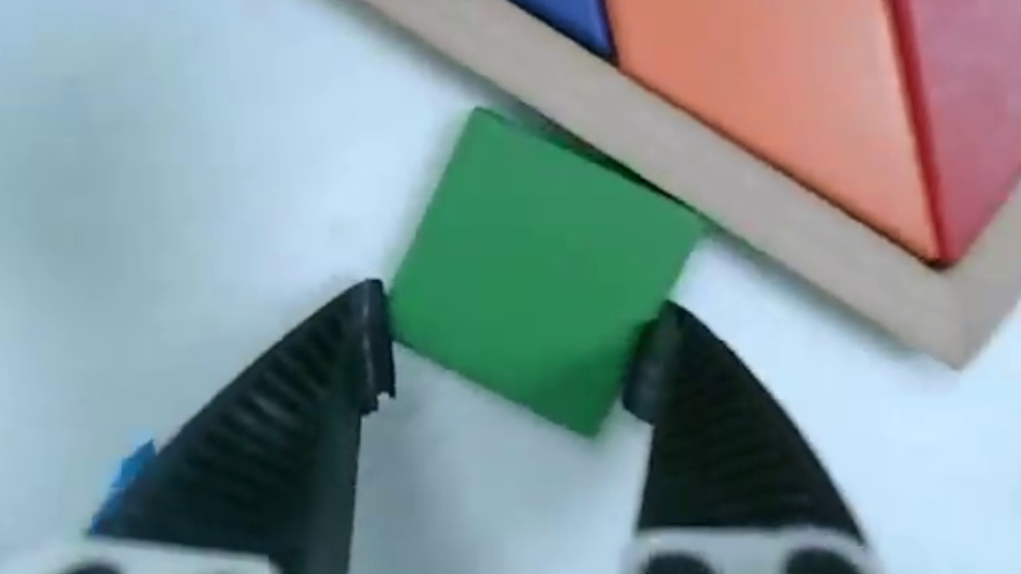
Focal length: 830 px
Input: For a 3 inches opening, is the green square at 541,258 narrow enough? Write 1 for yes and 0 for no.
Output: 1
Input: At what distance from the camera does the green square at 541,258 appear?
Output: Looks like 4.8 inches.
